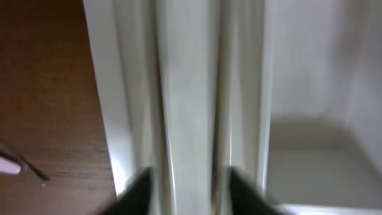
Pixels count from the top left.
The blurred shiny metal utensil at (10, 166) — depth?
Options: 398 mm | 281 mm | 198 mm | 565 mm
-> 198 mm
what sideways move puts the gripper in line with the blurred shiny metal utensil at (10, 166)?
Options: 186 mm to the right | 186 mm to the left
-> 186 mm to the left
